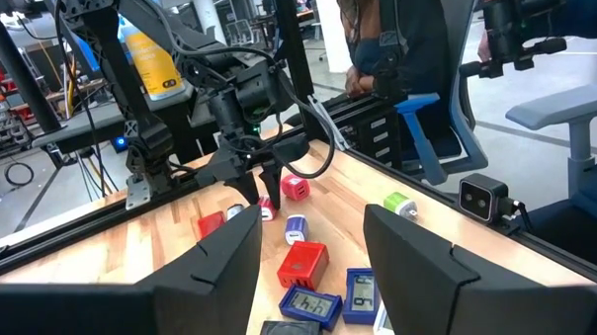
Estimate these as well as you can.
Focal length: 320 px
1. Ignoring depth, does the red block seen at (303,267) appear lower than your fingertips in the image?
Yes.
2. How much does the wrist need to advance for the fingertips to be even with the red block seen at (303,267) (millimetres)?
That'd be 215mm.
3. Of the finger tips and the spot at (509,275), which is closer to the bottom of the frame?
The spot at (509,275) is closer to the bottom edge than the finger tips.
